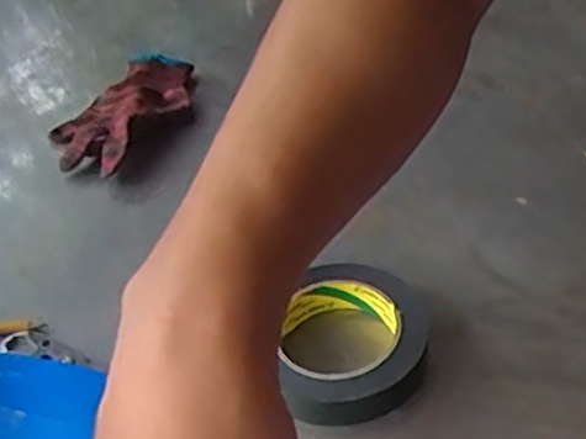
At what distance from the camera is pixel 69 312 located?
0.562m

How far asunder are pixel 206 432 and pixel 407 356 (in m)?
0.238

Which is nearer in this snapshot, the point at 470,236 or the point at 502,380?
the point at 502,380

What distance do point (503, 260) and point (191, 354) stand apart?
1.159ft

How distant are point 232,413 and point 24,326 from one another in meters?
0.343

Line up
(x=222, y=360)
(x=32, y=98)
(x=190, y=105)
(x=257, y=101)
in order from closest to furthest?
1. (x=222, y=360)
2. (x=257, y=101)
3. (x=190, y=105)
4. (x=32, y=98)

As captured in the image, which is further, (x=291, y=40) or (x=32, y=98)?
(x=32, y=98)

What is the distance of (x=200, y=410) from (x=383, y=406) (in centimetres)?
23.9

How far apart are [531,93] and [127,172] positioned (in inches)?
14.75

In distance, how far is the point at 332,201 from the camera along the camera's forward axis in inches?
12.41

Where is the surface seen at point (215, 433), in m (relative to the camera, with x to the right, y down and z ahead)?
(-0.025, 0.068, 0.245)

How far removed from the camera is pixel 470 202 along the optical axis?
0.592 metres

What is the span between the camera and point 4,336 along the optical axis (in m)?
0.544

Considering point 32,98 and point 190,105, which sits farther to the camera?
point 32,98

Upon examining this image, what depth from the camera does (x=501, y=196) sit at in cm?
59.8

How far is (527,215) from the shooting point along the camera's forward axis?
0.587 meters

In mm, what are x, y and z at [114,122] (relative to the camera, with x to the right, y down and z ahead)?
(-166, -90, 724)

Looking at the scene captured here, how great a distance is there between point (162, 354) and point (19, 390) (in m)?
0.282

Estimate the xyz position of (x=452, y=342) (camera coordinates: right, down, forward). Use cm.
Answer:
(10.2, 7.9, 49.1)

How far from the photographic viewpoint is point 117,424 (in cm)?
26.2

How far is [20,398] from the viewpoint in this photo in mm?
489

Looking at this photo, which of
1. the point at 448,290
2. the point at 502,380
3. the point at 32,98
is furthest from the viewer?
the point at 32,98

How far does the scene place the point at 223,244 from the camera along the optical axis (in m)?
0.273
